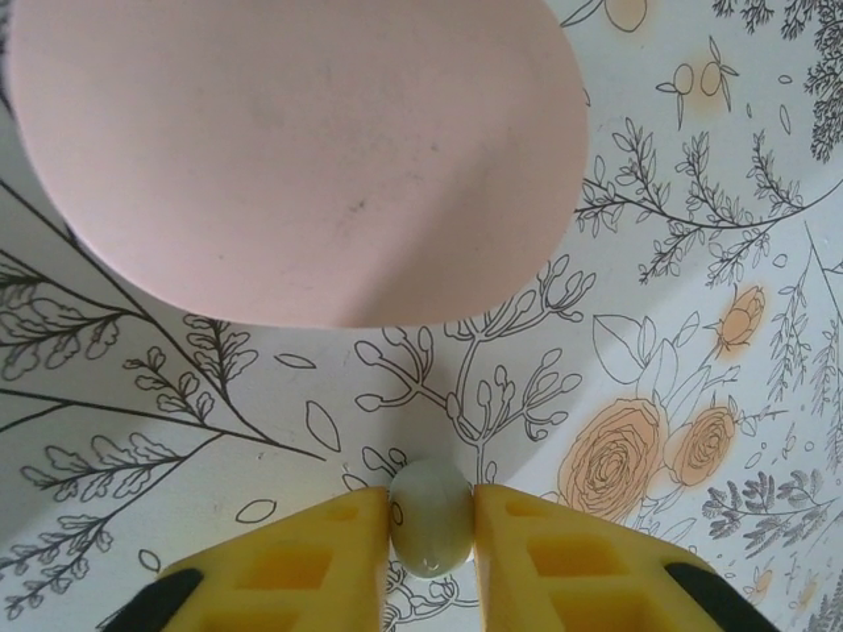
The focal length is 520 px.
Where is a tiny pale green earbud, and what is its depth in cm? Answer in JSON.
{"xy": [432, 515], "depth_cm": 8.6}
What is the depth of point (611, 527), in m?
0.073
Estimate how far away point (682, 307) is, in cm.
12.7
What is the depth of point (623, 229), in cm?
10.8
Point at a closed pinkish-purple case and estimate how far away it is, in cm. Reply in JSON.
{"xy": [290, 145], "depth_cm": 4.5}
